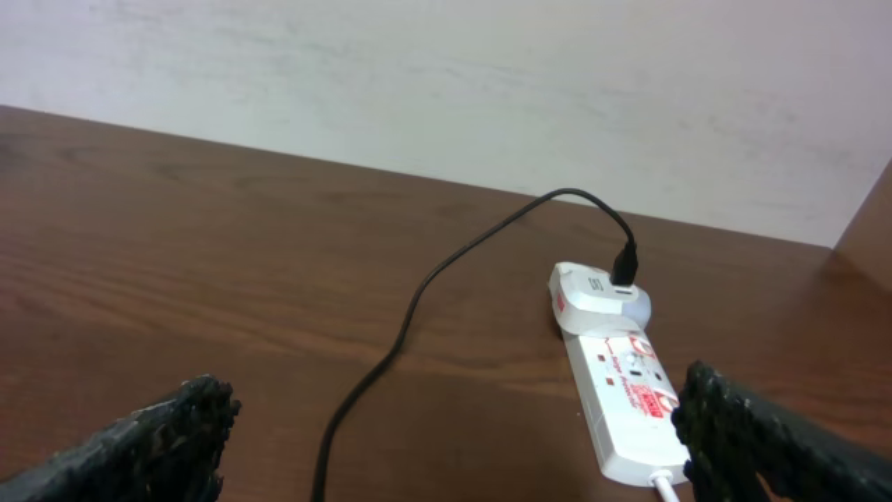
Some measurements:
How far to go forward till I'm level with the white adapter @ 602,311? Approx. 21.5 centimeters.
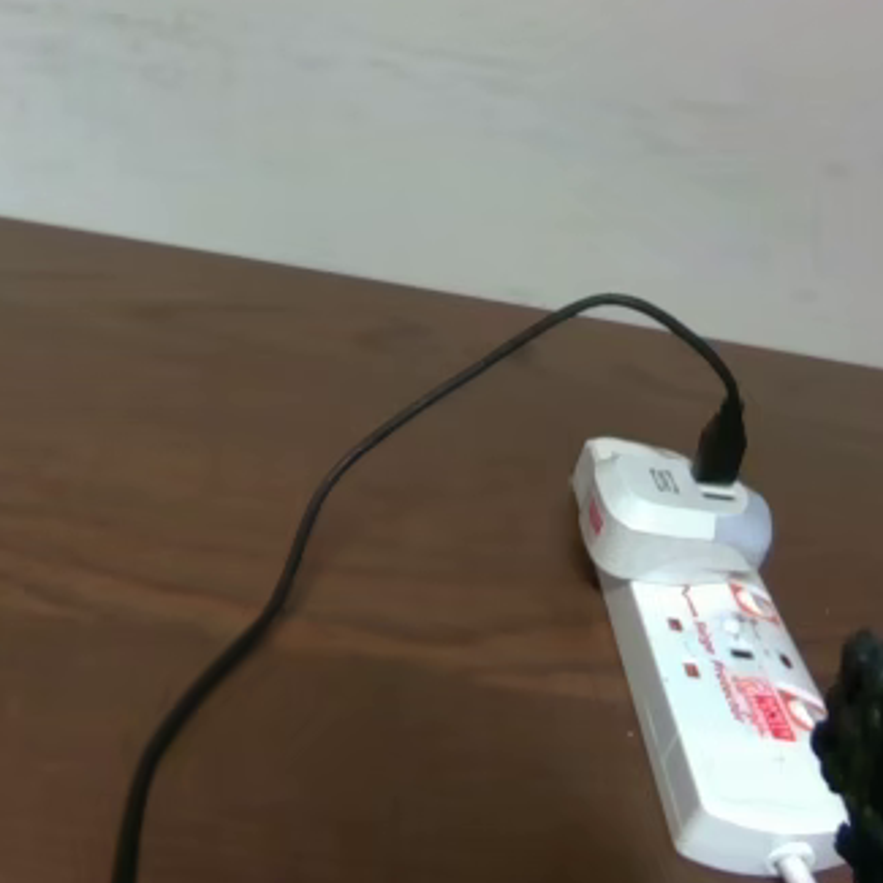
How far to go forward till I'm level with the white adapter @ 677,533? Approx. 21.5 centimeters.
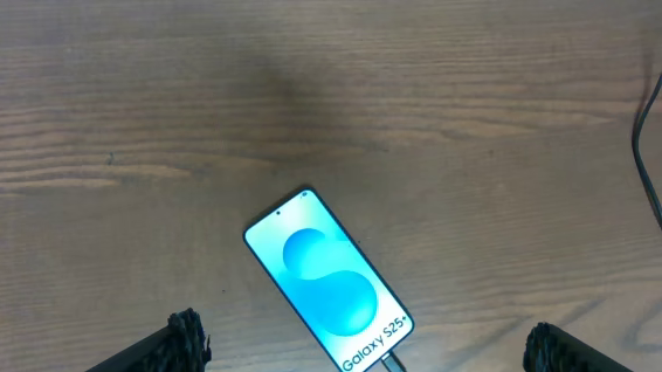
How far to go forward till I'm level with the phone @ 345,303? Approx. 18.3 centimeters.
